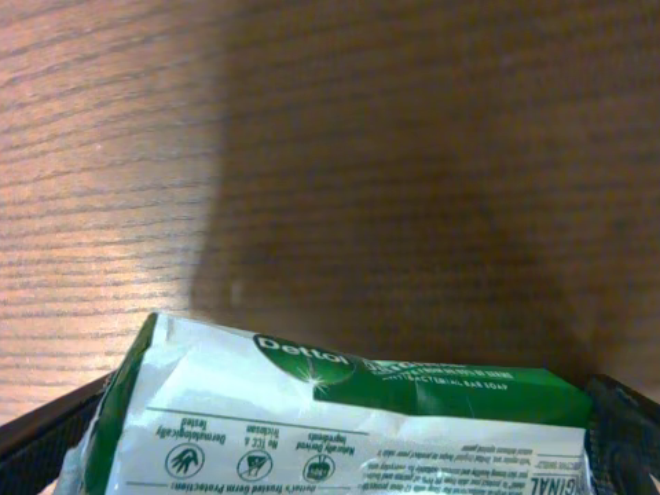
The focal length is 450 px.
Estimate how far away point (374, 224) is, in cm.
9.2
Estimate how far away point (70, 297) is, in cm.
11.4
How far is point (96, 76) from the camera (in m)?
0.092
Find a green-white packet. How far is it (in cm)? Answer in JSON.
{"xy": [244, 413], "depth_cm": 7.1}
